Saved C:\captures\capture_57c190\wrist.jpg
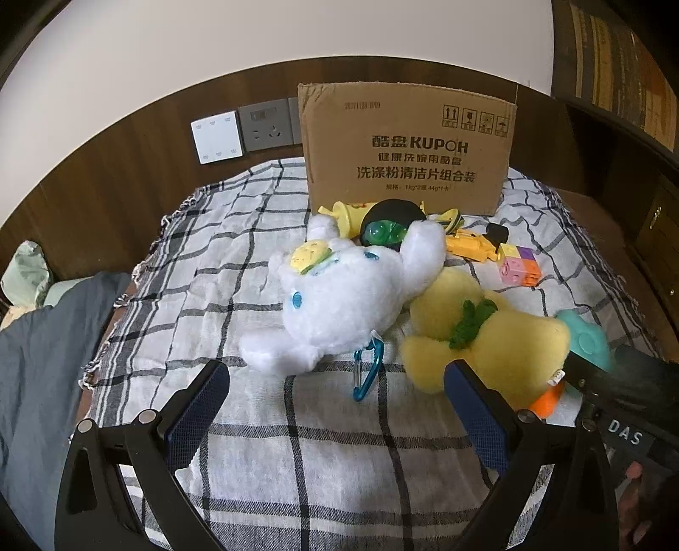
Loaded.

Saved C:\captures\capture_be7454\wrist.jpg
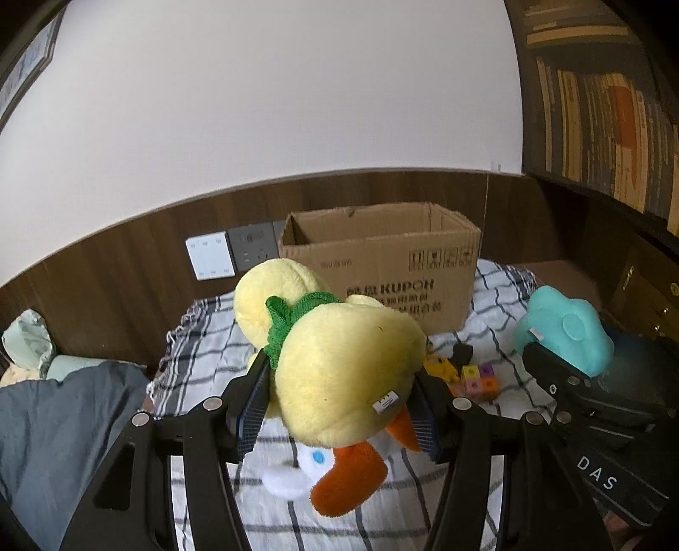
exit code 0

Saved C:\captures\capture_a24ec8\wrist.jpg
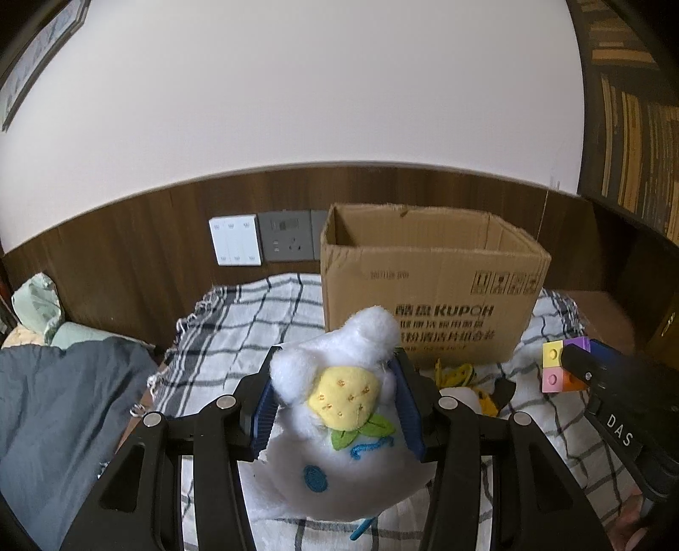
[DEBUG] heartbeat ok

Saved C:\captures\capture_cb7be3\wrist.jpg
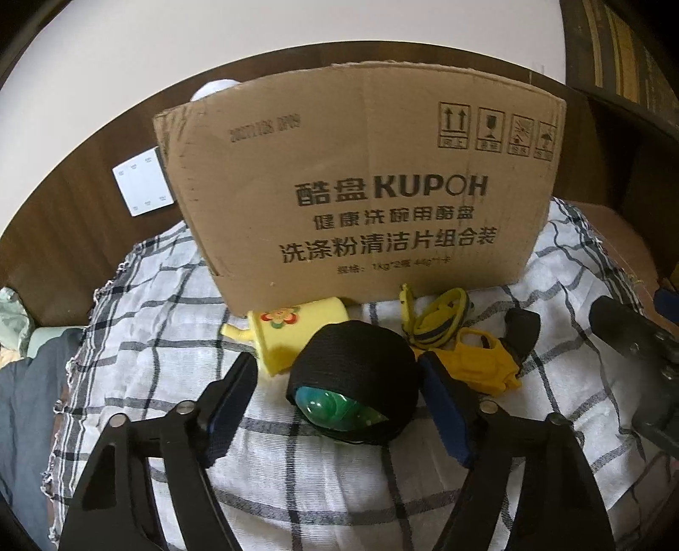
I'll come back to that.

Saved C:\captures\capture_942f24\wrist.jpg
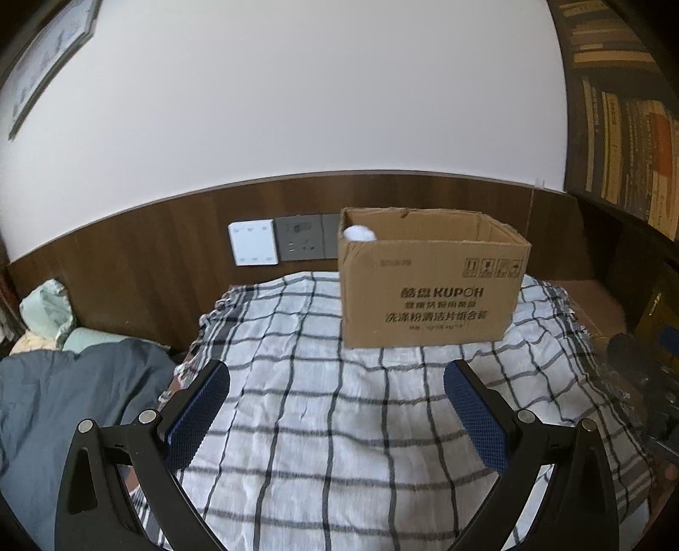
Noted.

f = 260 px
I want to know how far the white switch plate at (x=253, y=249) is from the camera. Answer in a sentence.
The camera is 47.8 cm from the white switch plate at (x=253, y=249).
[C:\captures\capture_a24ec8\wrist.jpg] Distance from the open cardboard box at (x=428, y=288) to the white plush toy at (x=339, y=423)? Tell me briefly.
Close to 17.1 cm.
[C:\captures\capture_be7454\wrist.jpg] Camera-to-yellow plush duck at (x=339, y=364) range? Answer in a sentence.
The camera is 8.8 cm from the yellow plush duck at (x=339, y=364).
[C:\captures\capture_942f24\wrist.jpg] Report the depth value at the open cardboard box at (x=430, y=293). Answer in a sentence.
The depth is 28.9 cm.
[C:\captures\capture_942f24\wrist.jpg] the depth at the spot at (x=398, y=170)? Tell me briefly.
Somewhere near 42.2 cm.
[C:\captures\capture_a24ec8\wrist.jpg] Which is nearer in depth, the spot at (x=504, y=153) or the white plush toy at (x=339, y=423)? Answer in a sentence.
I'd say the white plush toy at (x=339, y=423).
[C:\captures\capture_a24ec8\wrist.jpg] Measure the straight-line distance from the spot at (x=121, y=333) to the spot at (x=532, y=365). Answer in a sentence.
The distance is about 100.8 cm.
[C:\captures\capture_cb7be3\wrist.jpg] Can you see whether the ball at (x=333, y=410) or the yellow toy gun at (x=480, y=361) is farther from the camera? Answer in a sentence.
I'd go with the yellow toy gun.
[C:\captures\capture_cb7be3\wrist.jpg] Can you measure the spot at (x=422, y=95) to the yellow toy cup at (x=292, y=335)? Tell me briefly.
~13.8 cm
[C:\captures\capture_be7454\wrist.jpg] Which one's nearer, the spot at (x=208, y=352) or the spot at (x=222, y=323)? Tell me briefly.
The spot at (x=208, y=352), it seems.
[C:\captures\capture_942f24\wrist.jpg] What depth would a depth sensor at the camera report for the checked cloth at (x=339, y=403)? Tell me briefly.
27.2 cm from the camera.
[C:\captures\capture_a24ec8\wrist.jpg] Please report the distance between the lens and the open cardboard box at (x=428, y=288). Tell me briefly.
Depth: 22.6 cm.
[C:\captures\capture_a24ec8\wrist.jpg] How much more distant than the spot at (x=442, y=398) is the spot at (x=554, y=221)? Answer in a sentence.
It's 27.8 cm deeper.
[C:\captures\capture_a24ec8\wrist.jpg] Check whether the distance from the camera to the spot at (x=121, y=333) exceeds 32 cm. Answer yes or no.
Yes.
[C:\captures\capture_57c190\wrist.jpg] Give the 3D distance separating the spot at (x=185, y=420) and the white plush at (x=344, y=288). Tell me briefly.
Approximately 10.1 cm.
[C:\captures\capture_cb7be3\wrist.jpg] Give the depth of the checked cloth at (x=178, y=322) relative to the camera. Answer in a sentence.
It's about 18.7 cm away.
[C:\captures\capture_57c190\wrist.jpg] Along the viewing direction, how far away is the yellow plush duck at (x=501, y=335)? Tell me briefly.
Maybe 11.9 cm.
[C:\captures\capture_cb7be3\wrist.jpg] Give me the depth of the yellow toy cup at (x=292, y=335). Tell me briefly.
Somewhere near 14.0 cm.
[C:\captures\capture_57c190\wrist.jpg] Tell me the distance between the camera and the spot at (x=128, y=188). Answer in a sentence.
Its depth is about 41.8 cm.
